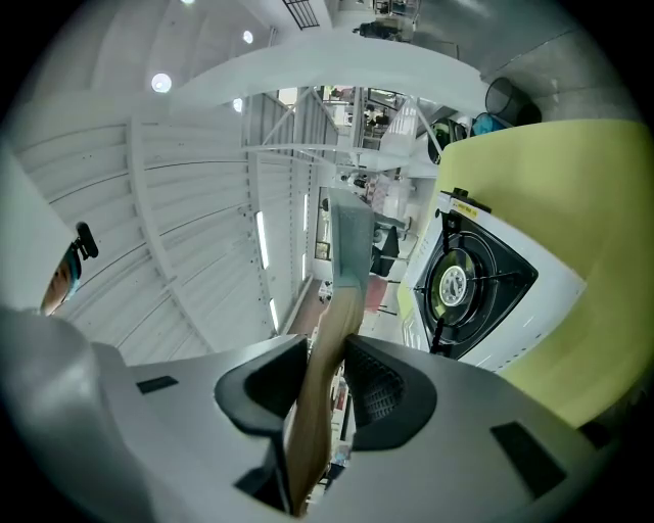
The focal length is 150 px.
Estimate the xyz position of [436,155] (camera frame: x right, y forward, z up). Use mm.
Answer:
(796, 853, 766)

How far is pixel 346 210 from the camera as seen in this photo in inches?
4.45

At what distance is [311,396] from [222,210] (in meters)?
2.709

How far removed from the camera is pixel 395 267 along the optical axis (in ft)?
8.727

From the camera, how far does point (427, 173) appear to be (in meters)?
1.409

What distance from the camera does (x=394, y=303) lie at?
2.289 metres

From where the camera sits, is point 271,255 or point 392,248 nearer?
point 392,248

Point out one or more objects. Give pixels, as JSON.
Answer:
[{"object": "handle", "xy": [325, 358]}, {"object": "stove", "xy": [475, 276]}, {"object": "pan", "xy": [353, 246]}]

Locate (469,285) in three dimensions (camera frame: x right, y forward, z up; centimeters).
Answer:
(21.2, 18.1, -3.7)

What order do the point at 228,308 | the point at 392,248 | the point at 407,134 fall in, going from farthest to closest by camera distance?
the point at 228,308 → the point at 392,248 → the point at 407,134

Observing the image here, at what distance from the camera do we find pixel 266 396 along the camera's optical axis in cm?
6.3

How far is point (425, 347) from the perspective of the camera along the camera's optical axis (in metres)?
0.245

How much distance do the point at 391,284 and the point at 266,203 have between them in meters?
3.095

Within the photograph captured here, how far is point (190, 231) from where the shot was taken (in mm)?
1606

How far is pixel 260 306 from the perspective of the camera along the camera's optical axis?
373.1 cm

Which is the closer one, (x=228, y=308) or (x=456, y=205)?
(x=456, y=205)

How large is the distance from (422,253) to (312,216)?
4890 mm

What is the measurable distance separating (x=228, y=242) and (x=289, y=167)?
2.732 meters
